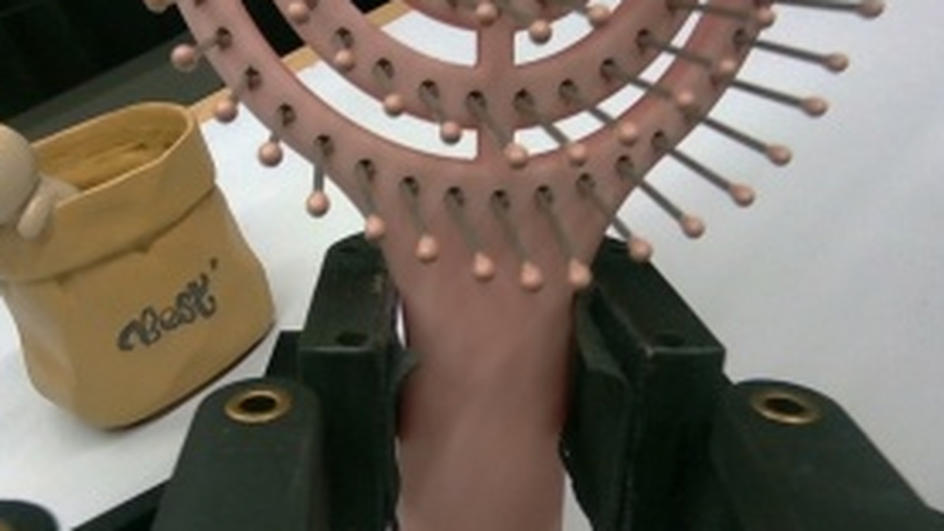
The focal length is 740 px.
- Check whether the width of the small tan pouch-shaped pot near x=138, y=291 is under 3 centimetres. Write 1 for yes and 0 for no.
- 0
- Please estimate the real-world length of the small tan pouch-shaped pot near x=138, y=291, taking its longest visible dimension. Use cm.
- 10.0 centimetres
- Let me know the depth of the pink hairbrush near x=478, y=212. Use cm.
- 8.9 centimetres
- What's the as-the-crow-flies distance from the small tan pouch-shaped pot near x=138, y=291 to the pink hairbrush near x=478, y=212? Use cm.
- 15.8 centimetres
